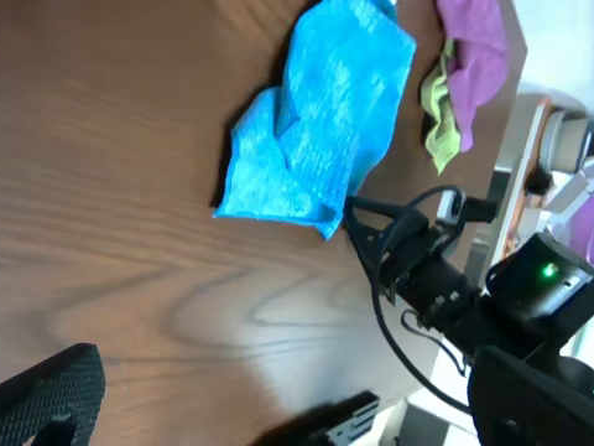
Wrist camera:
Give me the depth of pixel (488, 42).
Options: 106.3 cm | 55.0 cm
55.0 cm
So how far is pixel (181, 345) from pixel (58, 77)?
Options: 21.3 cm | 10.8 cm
21.3 cm
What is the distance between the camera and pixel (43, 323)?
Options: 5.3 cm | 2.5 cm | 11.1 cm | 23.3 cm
23.3 cm
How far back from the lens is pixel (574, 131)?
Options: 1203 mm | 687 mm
1203 mm
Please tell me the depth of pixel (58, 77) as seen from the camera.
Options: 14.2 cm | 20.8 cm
20.8 cm
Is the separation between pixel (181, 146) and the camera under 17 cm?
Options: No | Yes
No
